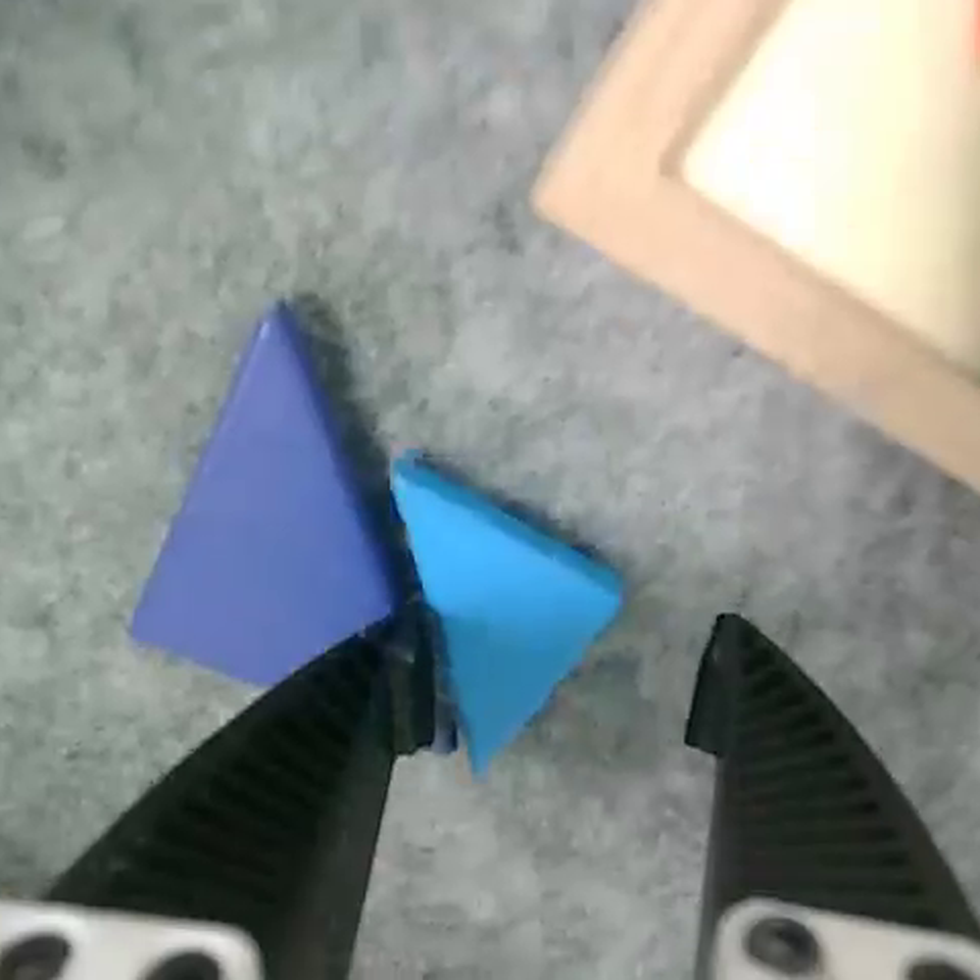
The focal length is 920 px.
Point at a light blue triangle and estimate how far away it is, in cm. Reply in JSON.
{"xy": [501, 593], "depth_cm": 11.5}
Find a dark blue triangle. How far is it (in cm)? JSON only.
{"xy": [262, 523], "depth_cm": 11.1}
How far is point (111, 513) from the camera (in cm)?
12.2
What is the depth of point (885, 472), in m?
0.121
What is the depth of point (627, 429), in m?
0.118
